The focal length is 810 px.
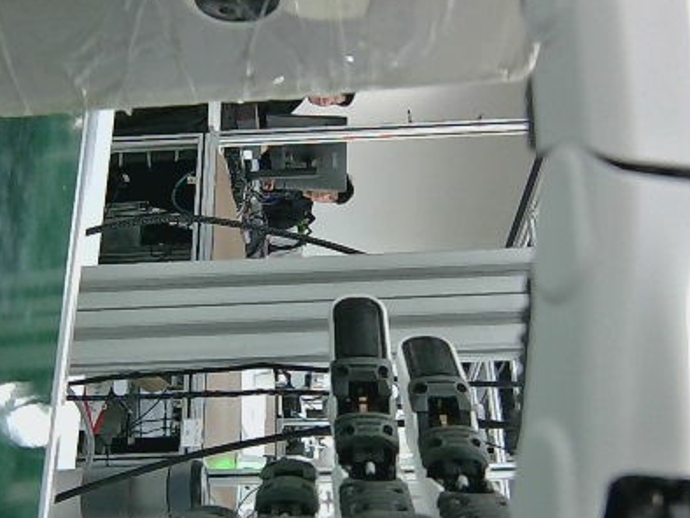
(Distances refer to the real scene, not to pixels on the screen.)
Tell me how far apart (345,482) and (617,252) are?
15.4cm

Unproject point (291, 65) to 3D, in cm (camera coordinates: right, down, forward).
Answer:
(-1.3, -4.8, 20.6)

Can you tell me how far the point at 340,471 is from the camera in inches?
8.96

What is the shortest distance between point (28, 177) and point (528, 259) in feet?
0.920

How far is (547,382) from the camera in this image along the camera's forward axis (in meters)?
0.084

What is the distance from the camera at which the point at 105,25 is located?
19.8cm

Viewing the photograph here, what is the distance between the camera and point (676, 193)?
83 millimetres

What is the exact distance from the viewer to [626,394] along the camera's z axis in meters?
0.079

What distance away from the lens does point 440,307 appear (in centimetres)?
44.4

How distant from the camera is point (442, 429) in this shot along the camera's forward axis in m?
0.229

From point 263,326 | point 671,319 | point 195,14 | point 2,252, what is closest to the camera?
point 671,319

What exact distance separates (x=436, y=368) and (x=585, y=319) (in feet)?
0.535

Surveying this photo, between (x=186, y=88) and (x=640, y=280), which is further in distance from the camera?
(x=186, y=88)

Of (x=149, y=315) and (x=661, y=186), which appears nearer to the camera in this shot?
(x=661, y=186)

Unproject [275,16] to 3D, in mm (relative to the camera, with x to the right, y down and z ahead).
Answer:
(-17, -58, 196)

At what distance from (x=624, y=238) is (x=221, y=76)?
5.80 inches

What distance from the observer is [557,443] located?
0.083 meters

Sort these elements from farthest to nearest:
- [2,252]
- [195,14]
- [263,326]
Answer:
[263,326]
[2,252]
[195,14]

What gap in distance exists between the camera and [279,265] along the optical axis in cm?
46.6

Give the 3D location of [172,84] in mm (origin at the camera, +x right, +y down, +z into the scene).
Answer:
(-45, -45, 212)

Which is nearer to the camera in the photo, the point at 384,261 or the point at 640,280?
the point at 640,280

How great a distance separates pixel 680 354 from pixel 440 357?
16.8 cm
